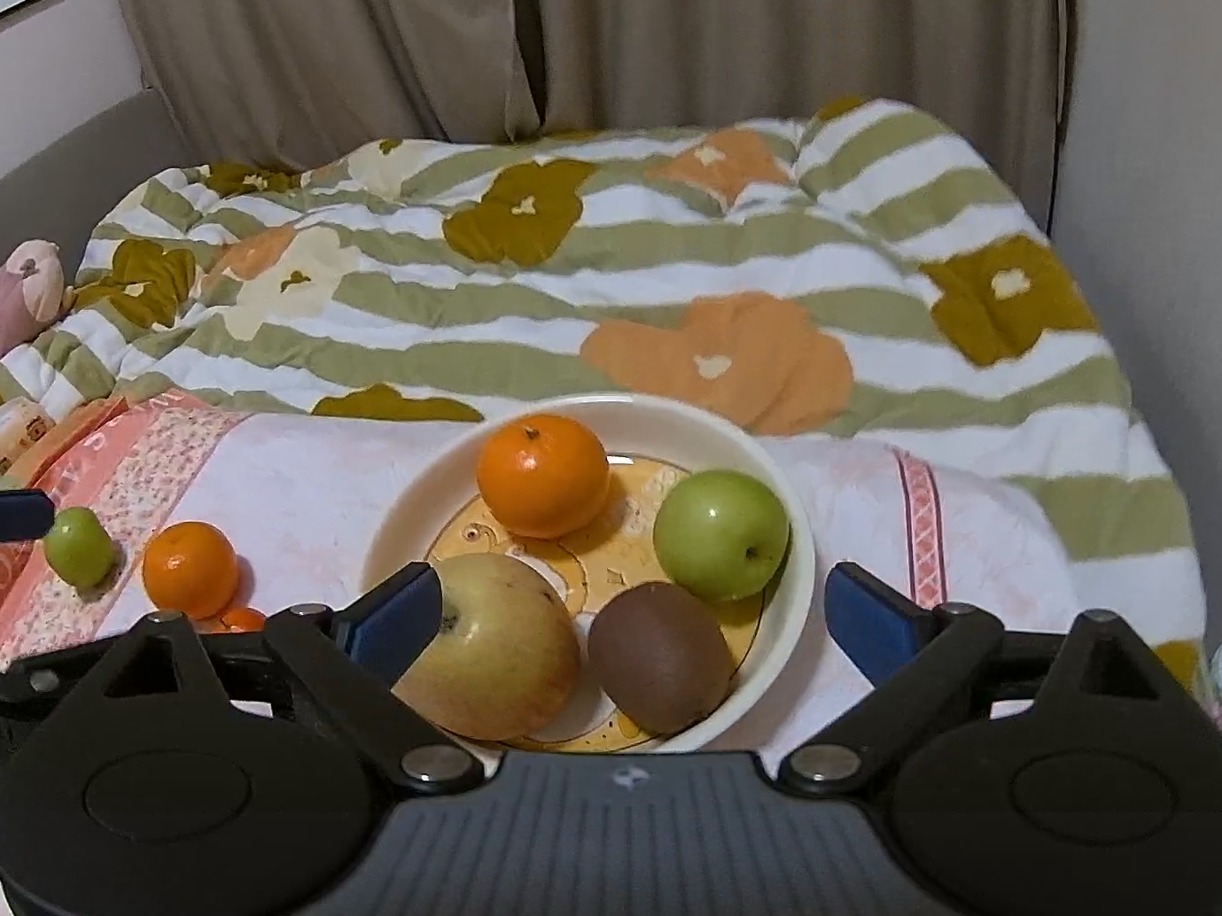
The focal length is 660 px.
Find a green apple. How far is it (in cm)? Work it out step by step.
Position in the image: (721, 534)
Edge pixels: (656, 516), (786, 557)
Apparent size = sqrt((786 - 656)^2 + (557 - 516)^2) = 136 px
Real size: about 5.5 cm
Distance from the camera = focal length * real size / apparent size = 660 * 5.5 / 136 = 26.7 cm
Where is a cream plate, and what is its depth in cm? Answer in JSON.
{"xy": [761, 454], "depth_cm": 30.0}
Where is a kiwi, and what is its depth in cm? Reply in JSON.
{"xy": [659, 658], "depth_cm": 22.3}
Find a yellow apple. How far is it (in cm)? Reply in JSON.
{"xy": [495, 649], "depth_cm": 21.3}
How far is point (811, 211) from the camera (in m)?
0.80
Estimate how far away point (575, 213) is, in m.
0.89
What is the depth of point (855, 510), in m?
0.31
